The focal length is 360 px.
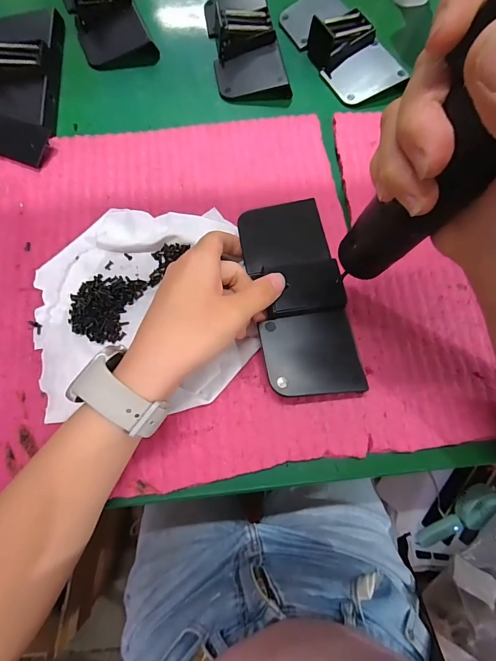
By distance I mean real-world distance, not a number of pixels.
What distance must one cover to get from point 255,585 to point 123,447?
23.7 centimetres

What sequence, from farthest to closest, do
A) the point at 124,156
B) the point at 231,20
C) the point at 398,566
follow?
the point at 398,566
the point at 231,20
the point at 124,156

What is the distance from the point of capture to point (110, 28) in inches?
15.61

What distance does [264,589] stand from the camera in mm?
355

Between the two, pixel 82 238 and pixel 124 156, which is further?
pixel 124 156

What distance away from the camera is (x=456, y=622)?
2.063 ft

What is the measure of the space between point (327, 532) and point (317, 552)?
26 millimetres

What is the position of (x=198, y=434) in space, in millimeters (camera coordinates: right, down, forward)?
(-36, 77, 266)

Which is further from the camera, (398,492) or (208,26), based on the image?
(398,492)

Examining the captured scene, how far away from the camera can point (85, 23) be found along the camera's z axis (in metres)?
0.394

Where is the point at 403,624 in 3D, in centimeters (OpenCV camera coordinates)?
(15.5, 29.2, 35.5)

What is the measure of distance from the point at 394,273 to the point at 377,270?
95 millimetres

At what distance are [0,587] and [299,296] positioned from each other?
0.834 ft

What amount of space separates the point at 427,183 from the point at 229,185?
0.230 meters

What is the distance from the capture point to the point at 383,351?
28.4cm

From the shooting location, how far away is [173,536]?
0.484 meters

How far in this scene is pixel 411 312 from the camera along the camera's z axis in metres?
0.296

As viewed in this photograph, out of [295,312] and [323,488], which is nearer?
[295,312]

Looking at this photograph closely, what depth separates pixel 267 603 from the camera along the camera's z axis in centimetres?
34.4

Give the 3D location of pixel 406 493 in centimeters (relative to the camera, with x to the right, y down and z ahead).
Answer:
(37.7, 38.7, 84.6)

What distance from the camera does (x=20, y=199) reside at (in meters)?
0.322

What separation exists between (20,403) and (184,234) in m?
0.183

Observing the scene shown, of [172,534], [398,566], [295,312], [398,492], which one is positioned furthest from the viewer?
[398,492]
